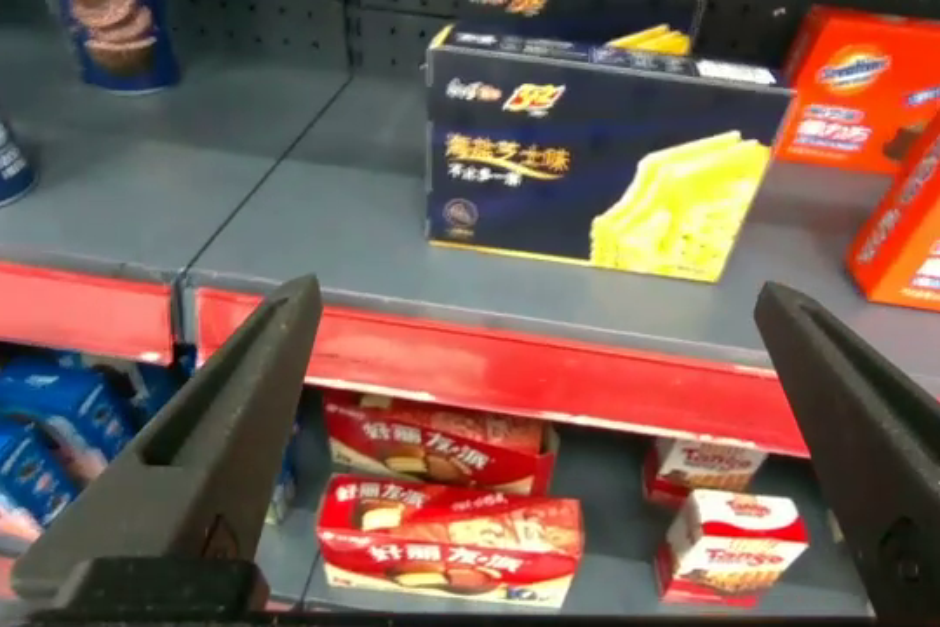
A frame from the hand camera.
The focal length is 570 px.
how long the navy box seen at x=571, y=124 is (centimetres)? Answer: About 17.2cm.
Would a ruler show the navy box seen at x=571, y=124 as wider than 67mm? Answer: Yes.
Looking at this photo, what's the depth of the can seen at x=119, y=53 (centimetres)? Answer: Estimated at 40.6cm.
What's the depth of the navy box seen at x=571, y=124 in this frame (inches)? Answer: It's roughly 11.0in from the lens.
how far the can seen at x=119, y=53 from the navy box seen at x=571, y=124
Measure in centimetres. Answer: About 34.6cm.
